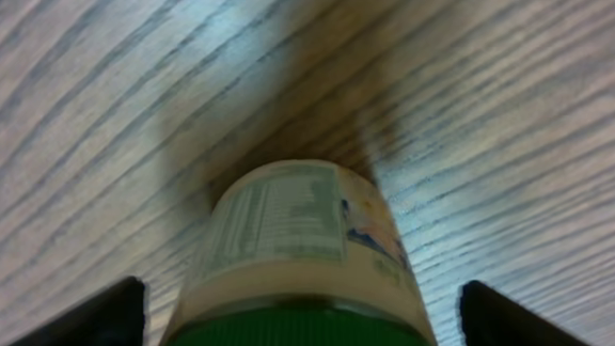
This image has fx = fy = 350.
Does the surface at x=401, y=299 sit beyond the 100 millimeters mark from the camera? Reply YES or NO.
NO
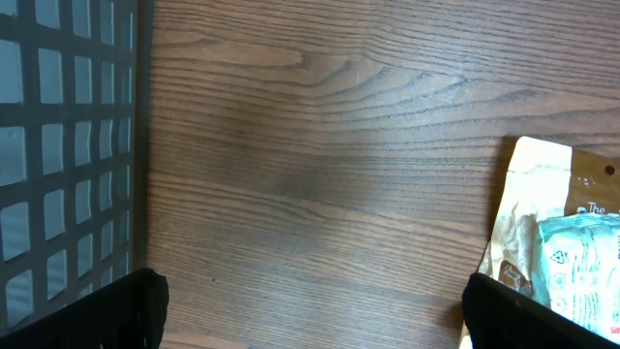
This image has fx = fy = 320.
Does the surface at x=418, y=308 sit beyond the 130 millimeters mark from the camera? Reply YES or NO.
YES
